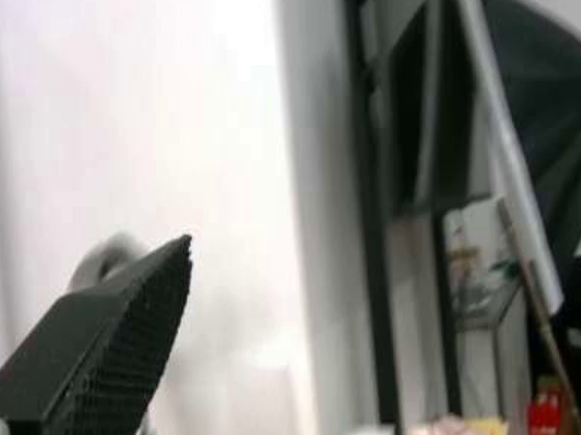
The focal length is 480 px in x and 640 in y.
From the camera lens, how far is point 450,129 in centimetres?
104.0

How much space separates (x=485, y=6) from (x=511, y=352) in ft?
4.249

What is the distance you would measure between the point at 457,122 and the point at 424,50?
201 millimetres

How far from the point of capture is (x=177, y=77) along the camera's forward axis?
101.2cm

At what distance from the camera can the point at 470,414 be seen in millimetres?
1518

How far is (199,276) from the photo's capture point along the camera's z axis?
1.004 meters

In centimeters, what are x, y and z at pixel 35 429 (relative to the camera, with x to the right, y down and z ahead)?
(-3.6, 2.3, 7.2)

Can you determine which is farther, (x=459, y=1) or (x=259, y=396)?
(x=459, y=1)

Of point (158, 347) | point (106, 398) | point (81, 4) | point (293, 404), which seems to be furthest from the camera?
point (81, 4)

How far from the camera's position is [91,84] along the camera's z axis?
1.151 meters

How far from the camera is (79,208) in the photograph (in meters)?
1.194

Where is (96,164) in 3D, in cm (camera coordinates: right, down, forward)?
(-43.8, -9.1, 115.5)

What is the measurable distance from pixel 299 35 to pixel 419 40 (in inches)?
9.71

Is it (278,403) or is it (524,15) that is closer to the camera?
(278,403)

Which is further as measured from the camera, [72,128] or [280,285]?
[72,128]

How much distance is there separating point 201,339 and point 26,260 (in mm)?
585

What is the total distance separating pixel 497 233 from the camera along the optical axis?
2526 millimetres

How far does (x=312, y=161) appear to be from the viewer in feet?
3.047

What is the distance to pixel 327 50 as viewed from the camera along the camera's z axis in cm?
100.1

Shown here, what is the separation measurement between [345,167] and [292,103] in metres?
0.202

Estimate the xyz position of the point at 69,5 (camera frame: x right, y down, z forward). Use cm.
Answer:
(-50.5, -36.9, 117.9)

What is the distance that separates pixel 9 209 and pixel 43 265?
16.0 centimetres

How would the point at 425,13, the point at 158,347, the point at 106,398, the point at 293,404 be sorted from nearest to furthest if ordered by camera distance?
the point at 106,398
the point at 158,347
the point at 293,404
the point at 425,13
